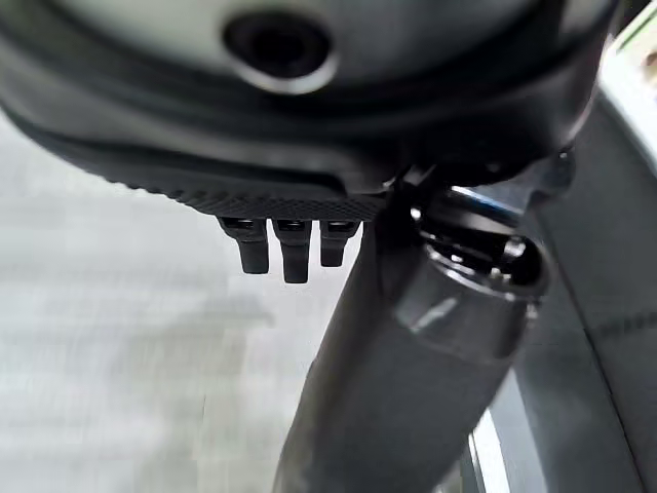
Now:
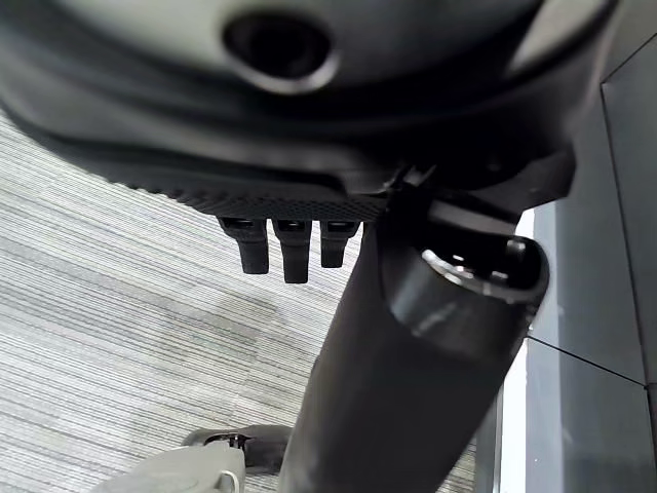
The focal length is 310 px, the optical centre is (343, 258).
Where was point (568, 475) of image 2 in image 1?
[567, 466]
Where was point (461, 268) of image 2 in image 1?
moved
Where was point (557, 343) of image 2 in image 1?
hidden
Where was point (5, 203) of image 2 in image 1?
out of view
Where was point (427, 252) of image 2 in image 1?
moved
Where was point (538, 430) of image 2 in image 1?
[526, 437]
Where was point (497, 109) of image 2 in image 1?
on the gripper
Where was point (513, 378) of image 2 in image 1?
hidden
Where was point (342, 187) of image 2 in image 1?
on the gripper
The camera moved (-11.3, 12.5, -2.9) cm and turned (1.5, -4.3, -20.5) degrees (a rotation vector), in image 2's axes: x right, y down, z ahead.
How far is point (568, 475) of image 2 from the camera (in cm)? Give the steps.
In image 1: (567, 466)
Lens distortion: small
Without the rotation = (567, 466) rotated by (-1.5, 4.3, 20.5) degrees = (512, 564)
Parallax in y = 564 - 475 = 89 px
Pixels from centre = 564 - 258 = 306 px
Depth = (focal length × move down - pixels from centre × move ahead) / parallax = (310 × 12.5 - 306 × (-2.9)) / 89 = (3875 - (-887.4)) / 89 = 4762.4 / 89 = 53.5 cm
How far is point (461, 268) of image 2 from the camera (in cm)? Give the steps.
In image 1: it moved, so can't triangulate
Depth by eye ≈ 8.2 cm
